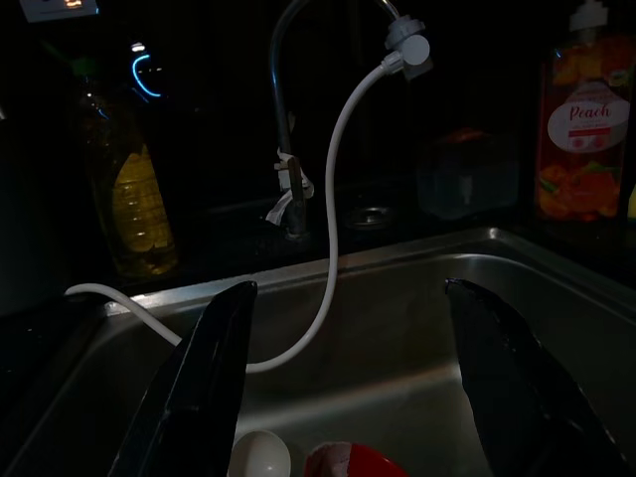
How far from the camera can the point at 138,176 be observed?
0.467 metres

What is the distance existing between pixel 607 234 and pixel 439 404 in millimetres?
283

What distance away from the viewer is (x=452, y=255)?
0.498 meters

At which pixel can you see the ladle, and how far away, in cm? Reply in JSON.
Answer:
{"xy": [260, 458], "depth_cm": 43.8}

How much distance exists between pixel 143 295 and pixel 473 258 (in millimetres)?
404

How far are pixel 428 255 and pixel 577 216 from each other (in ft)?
0.573

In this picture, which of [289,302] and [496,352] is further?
[289,302]

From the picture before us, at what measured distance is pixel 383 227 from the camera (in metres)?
0.535

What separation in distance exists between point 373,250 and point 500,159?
0.209m

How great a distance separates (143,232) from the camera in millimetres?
488

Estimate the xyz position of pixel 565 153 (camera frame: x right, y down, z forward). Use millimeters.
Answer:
(278, -87, 444)

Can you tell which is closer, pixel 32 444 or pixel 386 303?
pixel 32 444

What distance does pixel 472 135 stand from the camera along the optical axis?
514mm

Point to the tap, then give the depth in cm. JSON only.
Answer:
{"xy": [284, 121], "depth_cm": 48.1}

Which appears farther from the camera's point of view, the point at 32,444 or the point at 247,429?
the point at 247,429

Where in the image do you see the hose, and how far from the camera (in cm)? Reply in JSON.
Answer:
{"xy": [331, 210], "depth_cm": 47.8}

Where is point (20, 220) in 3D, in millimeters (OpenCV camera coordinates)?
(-318, -12, 421)

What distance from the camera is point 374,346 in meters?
0.517

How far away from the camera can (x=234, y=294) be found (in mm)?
95

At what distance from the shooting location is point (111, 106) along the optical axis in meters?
0.436
